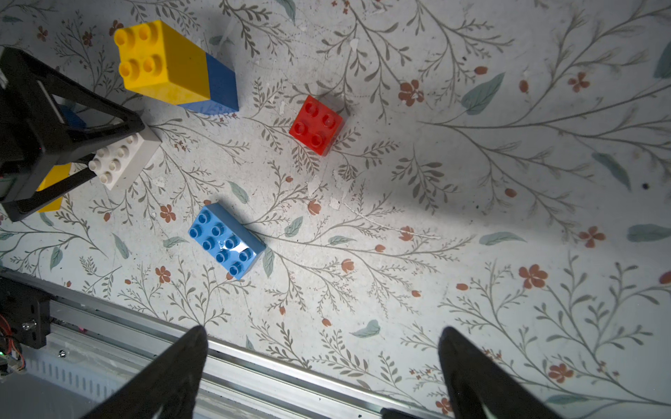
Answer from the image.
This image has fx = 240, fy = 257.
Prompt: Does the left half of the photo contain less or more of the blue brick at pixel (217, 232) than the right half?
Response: more

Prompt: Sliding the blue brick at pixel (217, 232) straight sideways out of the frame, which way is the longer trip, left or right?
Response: right

